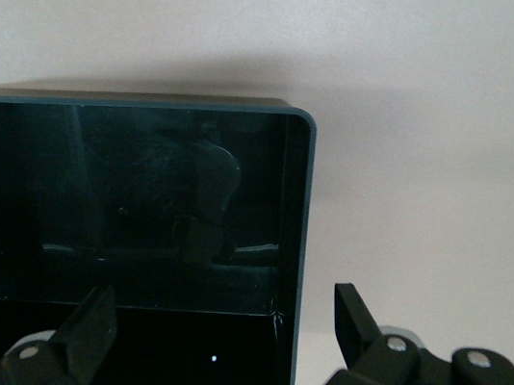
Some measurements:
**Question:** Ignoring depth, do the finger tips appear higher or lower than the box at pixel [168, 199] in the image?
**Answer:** Lower.

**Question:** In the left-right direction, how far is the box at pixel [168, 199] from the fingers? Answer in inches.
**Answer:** 2.5 inches to the left.

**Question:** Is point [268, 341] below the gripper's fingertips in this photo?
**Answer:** Yes.

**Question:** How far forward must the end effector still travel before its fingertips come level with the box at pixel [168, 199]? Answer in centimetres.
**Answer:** ~19.0 centimetres.

